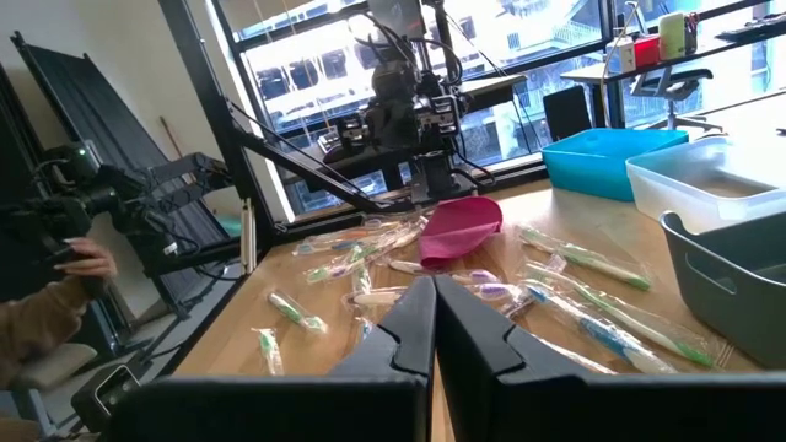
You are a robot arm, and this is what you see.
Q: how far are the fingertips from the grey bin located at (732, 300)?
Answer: 10.3 inches
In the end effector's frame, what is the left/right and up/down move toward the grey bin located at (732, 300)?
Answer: right by 8.2 inches, down by 3.4 inches
